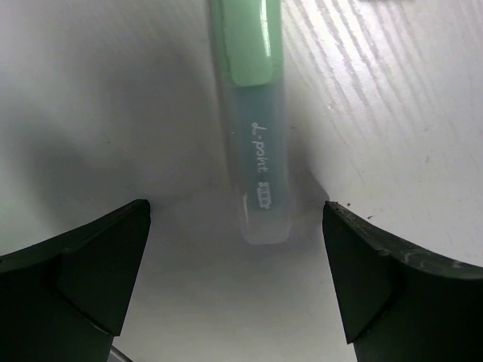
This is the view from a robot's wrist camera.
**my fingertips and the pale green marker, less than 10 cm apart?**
yes

